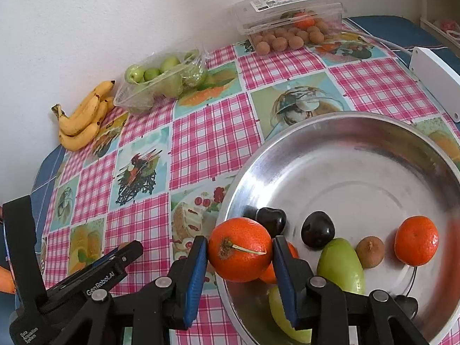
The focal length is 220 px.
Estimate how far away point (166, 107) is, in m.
0.347
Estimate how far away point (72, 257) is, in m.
0.279
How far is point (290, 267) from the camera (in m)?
0.089
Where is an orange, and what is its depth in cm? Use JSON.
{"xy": [233, 264], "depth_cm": 10.4}
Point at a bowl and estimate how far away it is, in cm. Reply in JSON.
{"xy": [368, 169], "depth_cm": 18.1}
